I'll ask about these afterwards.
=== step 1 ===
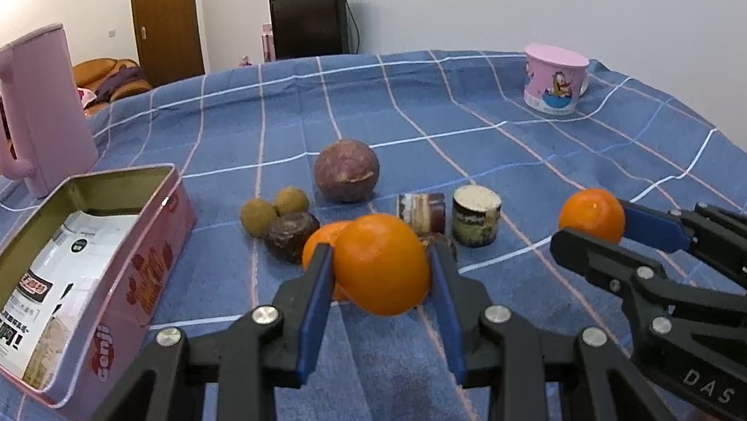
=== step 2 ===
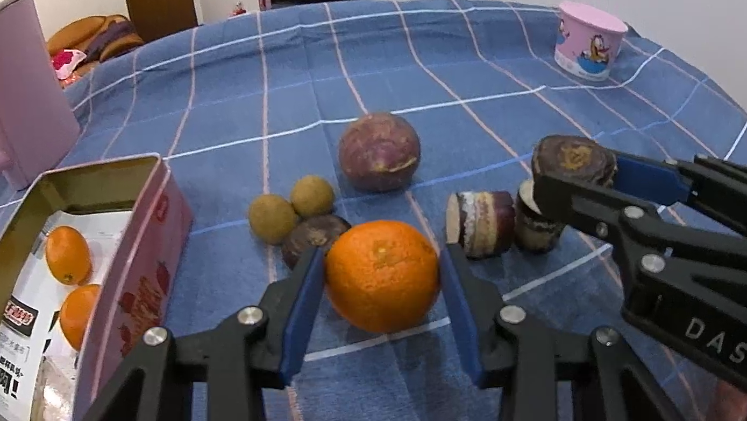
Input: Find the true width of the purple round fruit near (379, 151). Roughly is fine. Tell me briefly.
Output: I'd put it at 5 centimeters.
